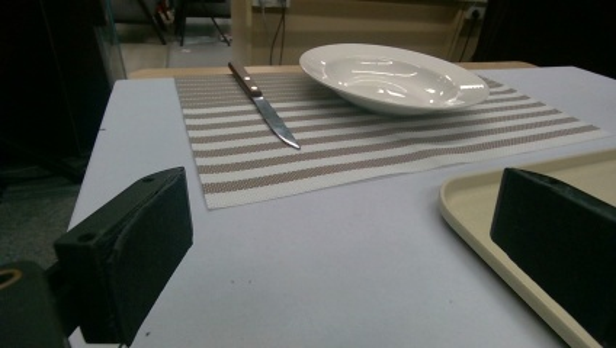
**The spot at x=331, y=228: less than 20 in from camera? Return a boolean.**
true

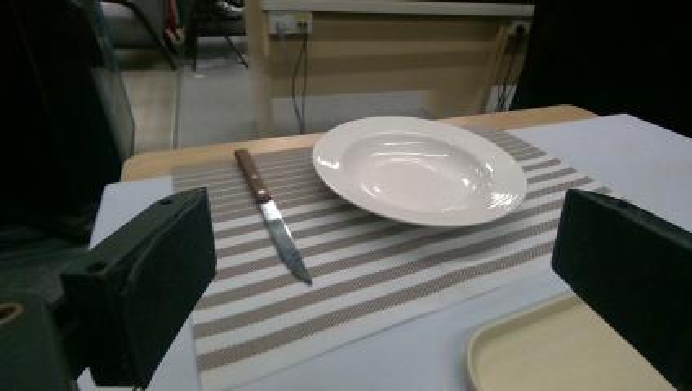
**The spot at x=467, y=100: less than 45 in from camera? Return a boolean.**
false

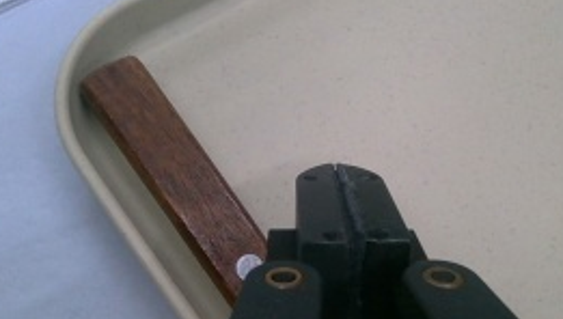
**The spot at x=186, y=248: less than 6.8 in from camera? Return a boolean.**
true

